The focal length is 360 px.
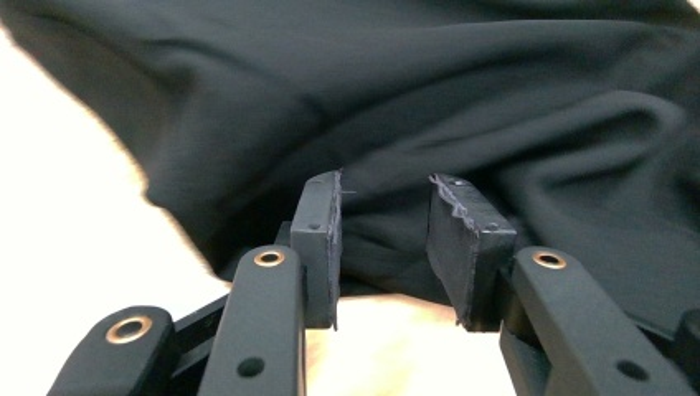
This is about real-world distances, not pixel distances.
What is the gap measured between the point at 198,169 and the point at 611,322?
11.6 centimetres

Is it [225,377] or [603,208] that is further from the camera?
[603,208]

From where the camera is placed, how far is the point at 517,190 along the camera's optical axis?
15.8cm

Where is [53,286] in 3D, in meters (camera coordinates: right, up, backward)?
(-0.105, -0.031, -0.126)

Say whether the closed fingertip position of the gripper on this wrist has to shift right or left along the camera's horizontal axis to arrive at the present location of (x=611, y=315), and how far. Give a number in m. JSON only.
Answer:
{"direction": "right", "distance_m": 0.032}

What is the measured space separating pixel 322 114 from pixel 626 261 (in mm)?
144

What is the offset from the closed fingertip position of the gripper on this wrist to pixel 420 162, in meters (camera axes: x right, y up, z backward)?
(0.017, 0.016, -0.029)

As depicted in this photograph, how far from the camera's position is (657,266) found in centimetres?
15.6

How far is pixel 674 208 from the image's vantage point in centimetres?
17.3

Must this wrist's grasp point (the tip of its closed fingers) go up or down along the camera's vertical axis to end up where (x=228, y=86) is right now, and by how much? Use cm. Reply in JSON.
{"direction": "up", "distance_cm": 4.0}

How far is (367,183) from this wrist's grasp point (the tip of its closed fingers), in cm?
2.5

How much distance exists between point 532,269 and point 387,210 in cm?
7.3

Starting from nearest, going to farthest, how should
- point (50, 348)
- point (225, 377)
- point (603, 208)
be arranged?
1. point (225, 377)
2. point (50, 348)
3. point (603, 208)

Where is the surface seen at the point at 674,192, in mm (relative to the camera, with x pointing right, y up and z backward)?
(159, 3, -174)

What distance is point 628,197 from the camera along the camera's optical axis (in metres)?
0.169

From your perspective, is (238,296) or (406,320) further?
(406,320)

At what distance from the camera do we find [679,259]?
0.161 m

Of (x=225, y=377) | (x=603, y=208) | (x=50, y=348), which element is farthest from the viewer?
(x=603, y=208)

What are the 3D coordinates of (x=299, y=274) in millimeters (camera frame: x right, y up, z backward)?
(-10, -14, -68)

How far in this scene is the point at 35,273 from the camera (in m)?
0.127

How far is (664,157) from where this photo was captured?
174 mm

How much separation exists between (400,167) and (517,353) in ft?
0.273

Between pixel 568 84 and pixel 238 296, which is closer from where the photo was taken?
pixel 238 296

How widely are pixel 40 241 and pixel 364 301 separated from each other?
0.122 metres

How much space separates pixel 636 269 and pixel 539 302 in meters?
0.128

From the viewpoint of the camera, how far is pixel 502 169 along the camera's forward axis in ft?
0.524

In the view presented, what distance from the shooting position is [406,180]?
0.136m
